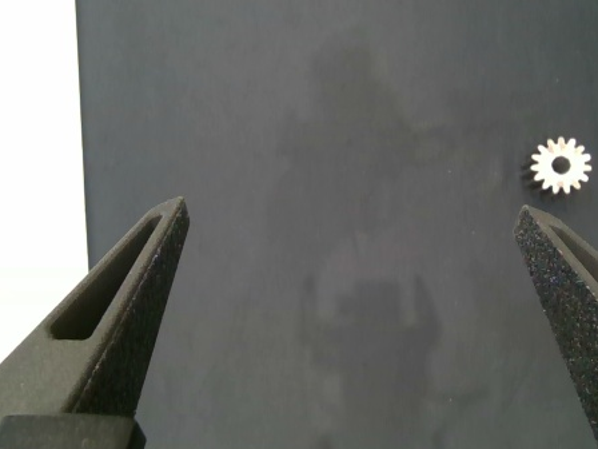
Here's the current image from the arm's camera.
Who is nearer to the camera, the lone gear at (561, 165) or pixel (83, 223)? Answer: lone gear at (561, 165)
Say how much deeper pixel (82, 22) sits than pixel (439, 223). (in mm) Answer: 89
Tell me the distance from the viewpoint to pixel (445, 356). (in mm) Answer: 405
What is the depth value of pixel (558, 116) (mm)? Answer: 410
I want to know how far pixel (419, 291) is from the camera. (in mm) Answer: 415
